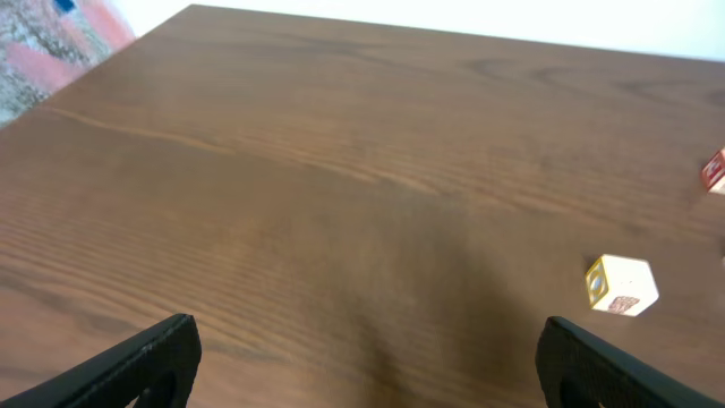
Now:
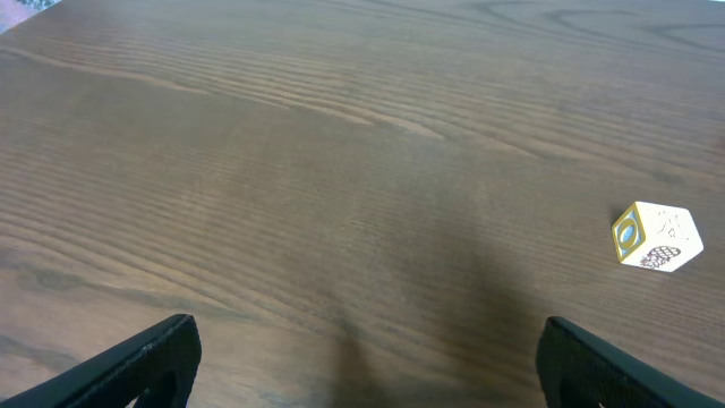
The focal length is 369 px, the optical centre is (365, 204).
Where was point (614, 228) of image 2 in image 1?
[586, 277]
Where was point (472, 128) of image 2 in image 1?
[465, 184]
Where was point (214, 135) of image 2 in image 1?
[239, 192]
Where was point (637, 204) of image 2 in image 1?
[603, 257]
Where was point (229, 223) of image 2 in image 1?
[255, 274]
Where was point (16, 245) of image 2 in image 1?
[75, 294]
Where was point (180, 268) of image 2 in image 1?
[214, 314]
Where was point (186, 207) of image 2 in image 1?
[217, 259]
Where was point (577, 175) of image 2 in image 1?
[556, 227]
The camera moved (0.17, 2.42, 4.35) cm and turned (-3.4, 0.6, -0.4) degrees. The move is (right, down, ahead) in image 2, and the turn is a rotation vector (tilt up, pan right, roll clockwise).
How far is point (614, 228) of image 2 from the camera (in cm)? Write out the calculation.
In image 1: (586, 277)
Lens distortion: small
Without the rotation = (586, 277) rotated by (3.4, -0.6, 0.4) degrees = (578, 256)
Parallax in x = 578 - 614 = -36 px
Pixels from centre = 578 - 365 = 213 px
Depth = (focal length * move right - pixels from centre * move ahead) / parallax = (369 * 0.17 - 213 * 4.35) / (-36) = (62.73 - 926.55) / (-36) = -863.82 / (-36) = 24.0 cm
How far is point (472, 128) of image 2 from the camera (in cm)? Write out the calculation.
In image 1: (465, 184)
Lens distortion: small
Without the rotation = (465, 184) rotated by (3.4, -0.6, 0.4) degrees = (462, 163)
Parallax in y = 163 - 128 = 35 px
Pixels from centre = 163 - 204 = -41 px
Depth = (focal length * move down - pixels from centre * move ahead) / parallax = (369 * 2.42 - (-41) * 4.35) / 35 = (892.98 - (-178.35)) / 35 = 1071.33 / 35 = 30.6 cm
